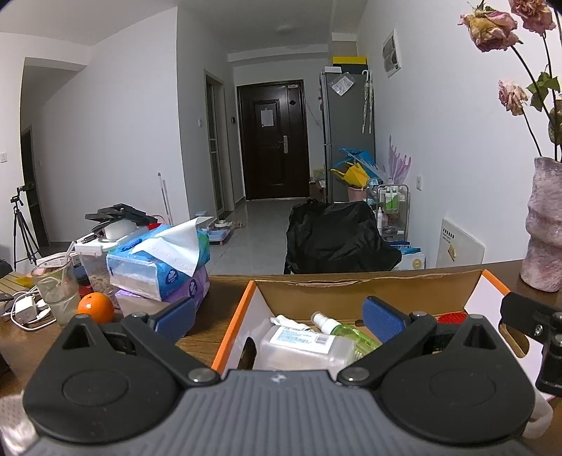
what depth is the orange near 96,307 at
Report lengths in meters.
Approx. 0.31 m
How far into the scene is the wooden table near 197,337, counting from the camera (meters)?
Approx. 0.33 m
Pick the farther one: the point at 182,122 or the point at 405,209.
The point at 182,122
does the point at 130,252 sit closer to the lens than the point at 446,351 does
No
